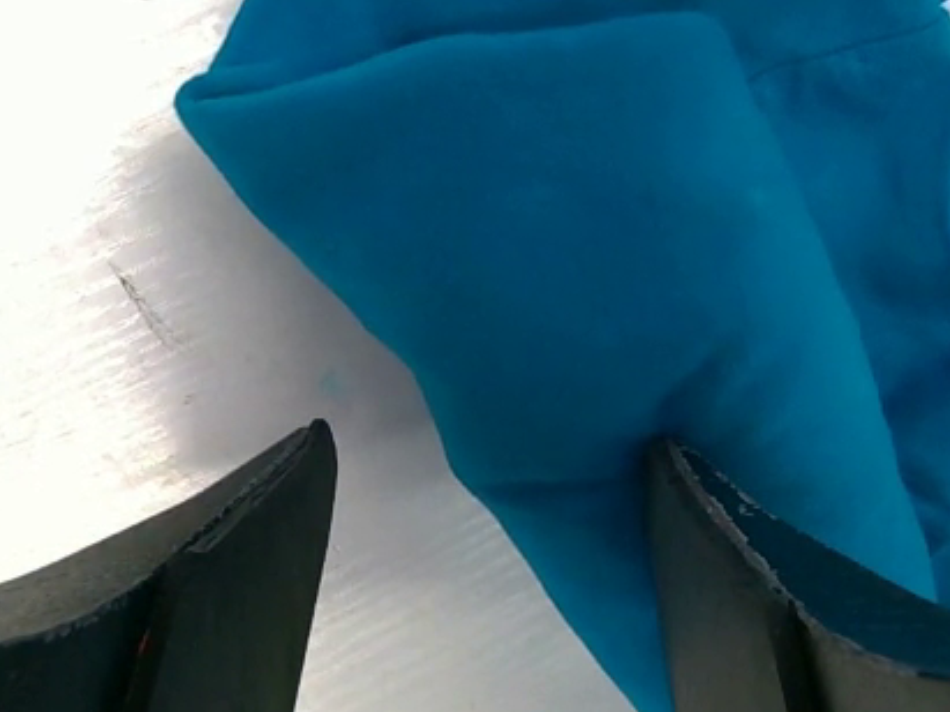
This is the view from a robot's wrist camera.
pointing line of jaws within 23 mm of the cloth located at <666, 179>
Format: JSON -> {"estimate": false}
